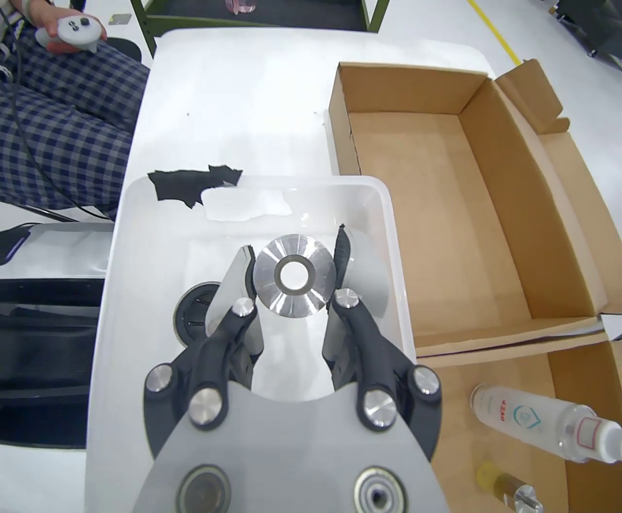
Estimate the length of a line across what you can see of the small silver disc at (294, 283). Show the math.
Actual size ≈ 3.9 cm
Edges: (294, 234), (294, 317)
Size in the image = 317 - 234 = 83 px
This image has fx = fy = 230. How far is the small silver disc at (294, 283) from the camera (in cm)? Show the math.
Distance from the camera = focal length * actual size / size in the image = 230 * 3.9 / 83 = 10.8 cm
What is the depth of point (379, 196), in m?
0.18
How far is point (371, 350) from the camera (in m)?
0.07
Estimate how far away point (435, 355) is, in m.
0.17
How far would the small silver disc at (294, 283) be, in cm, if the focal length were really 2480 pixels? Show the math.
Distance from the camera = focal length * actual size / size in the image = 2480 * 3.9 / 83 = 116.5 cm
